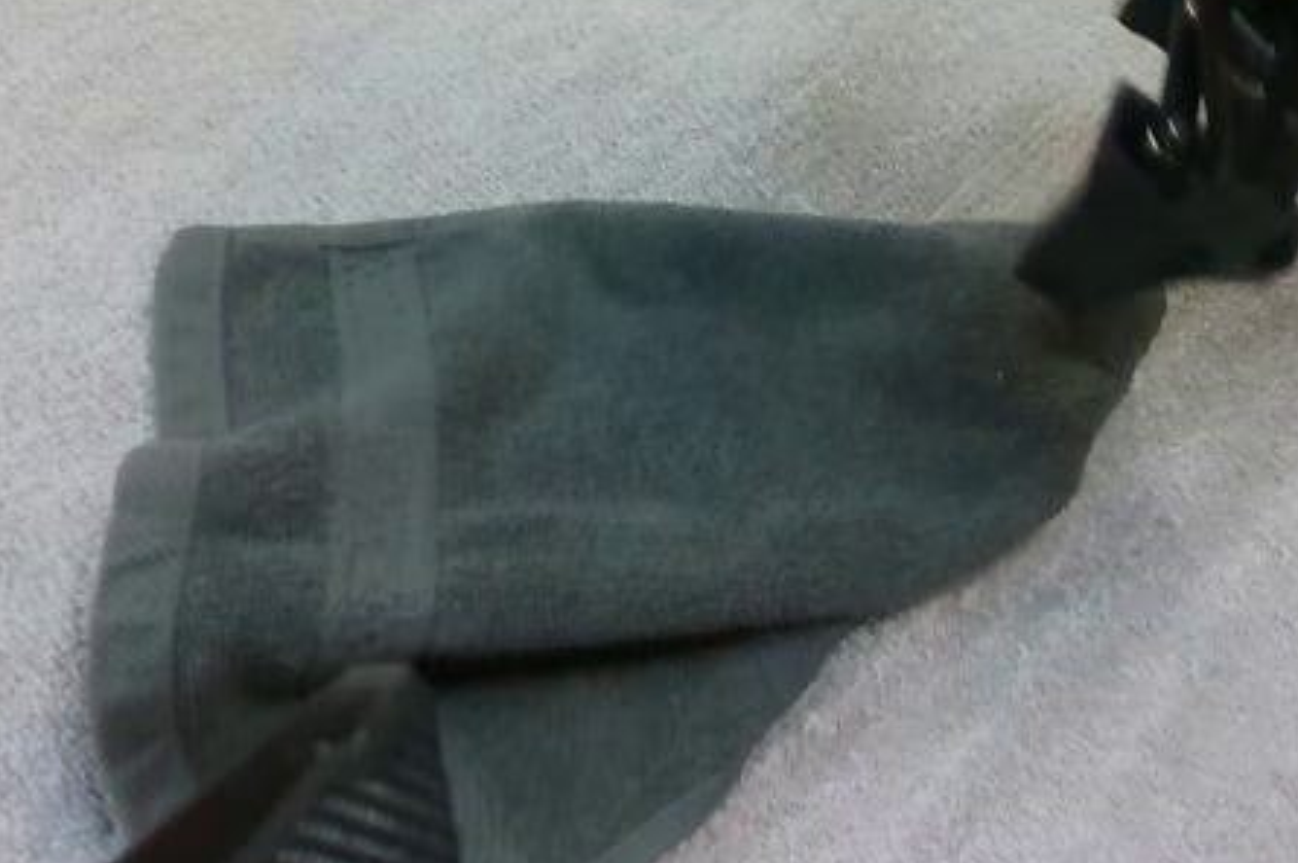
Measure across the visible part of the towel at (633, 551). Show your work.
Physical size ≈ 20.5 cm
Edge pixels: (111, 520), (970, 572)
Apparent size = √((970 − 111)² + (572 − 520)²) = 861 px
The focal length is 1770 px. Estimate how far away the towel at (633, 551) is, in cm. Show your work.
Distance from the camera = focal length × physical size ÷ apparent size = 1770 × 20.5 ÷ 861 = 42.1 cm
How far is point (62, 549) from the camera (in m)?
0.418
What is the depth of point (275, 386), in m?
0.452
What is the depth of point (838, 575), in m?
0.445
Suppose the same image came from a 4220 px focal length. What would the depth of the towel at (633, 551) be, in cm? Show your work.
Distance from the camera = focal length × physical size ÷ apparent size = 4220 × 20.5 ÷ 861 = 100.5 cm
